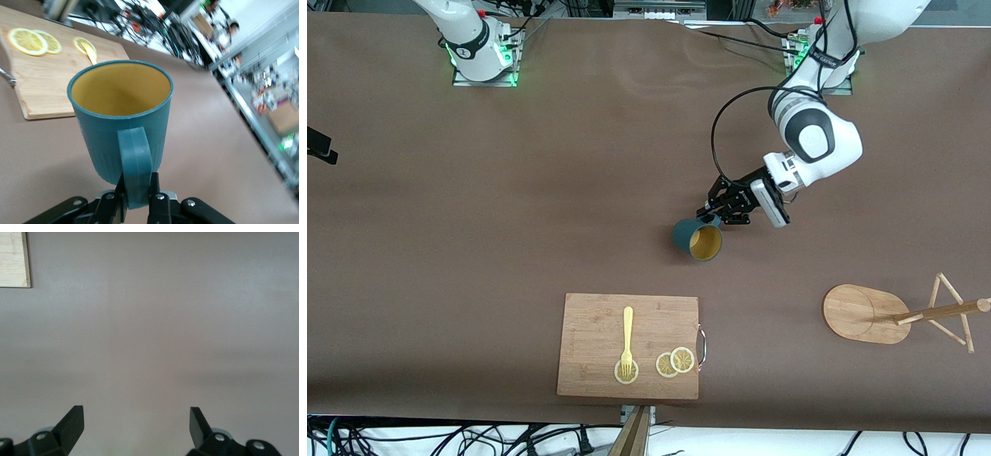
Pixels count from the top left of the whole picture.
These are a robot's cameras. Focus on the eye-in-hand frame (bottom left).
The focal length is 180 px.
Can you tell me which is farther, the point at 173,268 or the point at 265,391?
the point at 265,391

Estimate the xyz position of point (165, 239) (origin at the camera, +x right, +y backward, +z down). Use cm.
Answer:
(4.3, -51.1, -29.9)

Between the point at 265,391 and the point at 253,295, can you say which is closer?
the point at 253,295

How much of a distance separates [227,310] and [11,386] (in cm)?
74.5

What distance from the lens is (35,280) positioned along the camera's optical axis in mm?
540

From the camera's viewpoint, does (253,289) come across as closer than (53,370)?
Yes

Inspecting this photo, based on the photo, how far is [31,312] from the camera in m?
0.558

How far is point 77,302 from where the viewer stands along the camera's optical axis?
549 millimetres

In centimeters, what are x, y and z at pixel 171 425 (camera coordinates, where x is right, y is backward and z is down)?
(7.1, -61.8, 27.6)

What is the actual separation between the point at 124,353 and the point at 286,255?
553 millimetres

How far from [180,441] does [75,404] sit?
387 millimetres

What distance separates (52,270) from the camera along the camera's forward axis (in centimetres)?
53.3

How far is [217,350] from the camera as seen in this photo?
0.567 m

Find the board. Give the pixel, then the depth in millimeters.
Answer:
[13,260], 519 millimeters

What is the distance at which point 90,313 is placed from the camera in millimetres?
555

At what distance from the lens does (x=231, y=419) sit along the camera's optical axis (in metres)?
0.609

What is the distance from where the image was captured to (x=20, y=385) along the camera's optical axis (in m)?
0.604

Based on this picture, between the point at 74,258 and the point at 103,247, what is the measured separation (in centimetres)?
8.9
